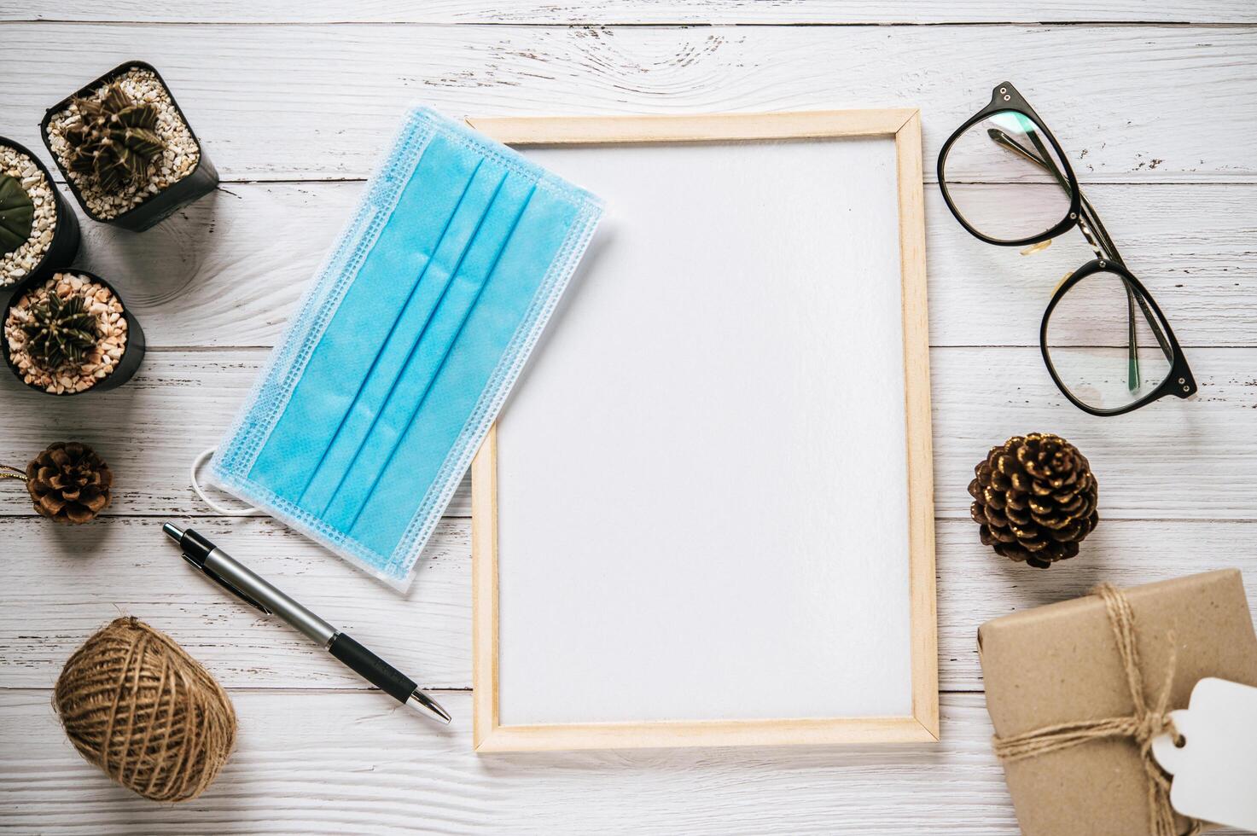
Query: How wide is the ball of twine, for grasping purposes?
Result: 70 mm
Query: What does the blank white paper measure across?
Result: 168 mm
Query: Can the hand, opened 20 mm, get around the black plastic pot at (162, 198)? Reply YES or NO.
Result: NO
Query: How long do you think the blank white paper is?
Result: 239 mm
Query: What would a ruler say the eyeglasses is, lengthwise?
Result: 139 mm
